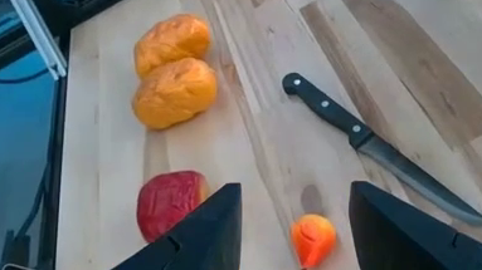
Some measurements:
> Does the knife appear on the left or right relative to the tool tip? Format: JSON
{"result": "right"}
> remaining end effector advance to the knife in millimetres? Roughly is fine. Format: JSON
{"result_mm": 203}
